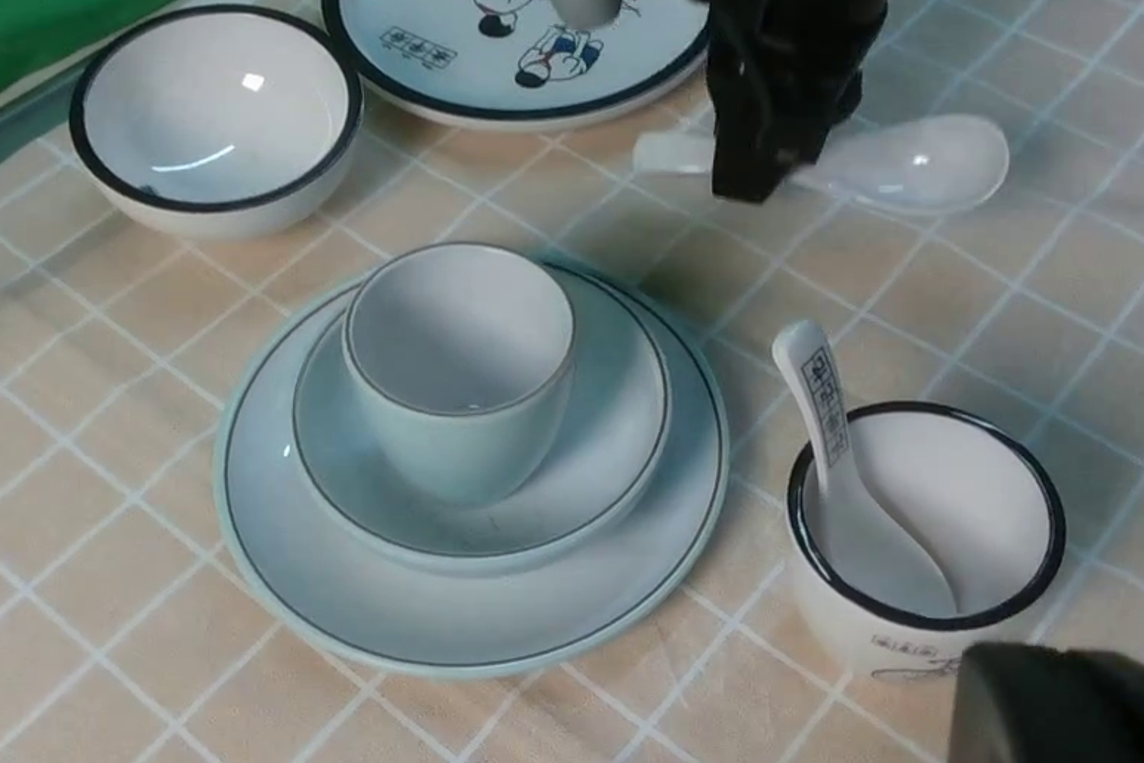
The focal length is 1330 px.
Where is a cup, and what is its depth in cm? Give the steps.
Location: (459, 323)
Edges: (448, 502), (464, 243)
Span in pixels = √((464 - 448)² + (502 - 243)²) = 259 px
Real span ≈ 8.4 cm
Depth = focal length × real span / span in pixels = 1330 × 8.4 / 259 = 43.1 cm
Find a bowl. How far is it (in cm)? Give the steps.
Location: (215, 116)
Edges: (70, 122), (360, 122)
Span in pixels = 360 - 70 = 290 px
Real span ≈ 11.2 cm
Depth = focal length × real span / span in pixels = 1330 × 11.2 / 290 = 51.4 cm
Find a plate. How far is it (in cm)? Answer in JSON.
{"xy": [446, 27], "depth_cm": 63.0}
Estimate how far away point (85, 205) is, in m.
0.57
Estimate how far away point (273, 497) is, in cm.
46.2
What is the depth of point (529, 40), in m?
0.62
